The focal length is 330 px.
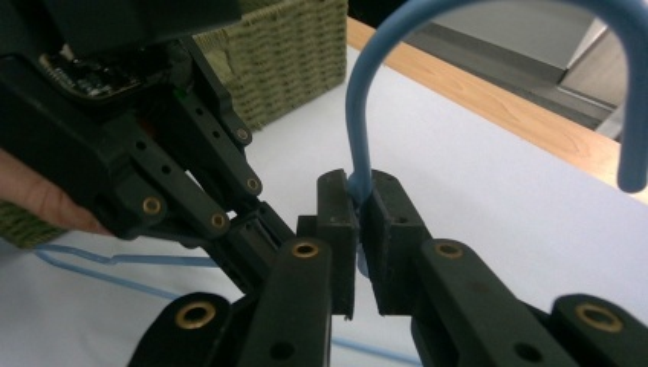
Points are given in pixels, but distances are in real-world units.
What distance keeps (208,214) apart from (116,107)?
0.04m

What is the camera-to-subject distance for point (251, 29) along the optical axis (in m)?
0.30

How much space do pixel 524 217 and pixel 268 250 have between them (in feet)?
0.86

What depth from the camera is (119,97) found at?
0.10m

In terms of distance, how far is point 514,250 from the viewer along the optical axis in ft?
0.89

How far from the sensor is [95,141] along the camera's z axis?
8.9 cm

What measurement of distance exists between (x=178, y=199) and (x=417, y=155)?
28.2 cm

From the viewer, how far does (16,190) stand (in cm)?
10.6

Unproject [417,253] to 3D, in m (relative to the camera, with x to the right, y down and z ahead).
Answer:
(0.021, 0.015, 0.073)

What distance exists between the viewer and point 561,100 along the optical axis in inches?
54.58

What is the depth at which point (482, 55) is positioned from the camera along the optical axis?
5.218 feet

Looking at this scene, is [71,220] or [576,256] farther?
[576,256]

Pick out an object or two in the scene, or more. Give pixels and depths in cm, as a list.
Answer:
- curved hook (356, 100): 7.9 cm

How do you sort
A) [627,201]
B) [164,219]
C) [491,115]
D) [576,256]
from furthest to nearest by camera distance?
[491,115]
[627,201]
[576,256]
[164,219]

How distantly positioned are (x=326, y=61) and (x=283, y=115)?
0.08 meters

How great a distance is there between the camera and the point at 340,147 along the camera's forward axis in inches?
13.91

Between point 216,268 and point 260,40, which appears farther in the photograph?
point 260,40

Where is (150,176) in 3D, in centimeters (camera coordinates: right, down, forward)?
(-5.2, -0.2, 10.0)
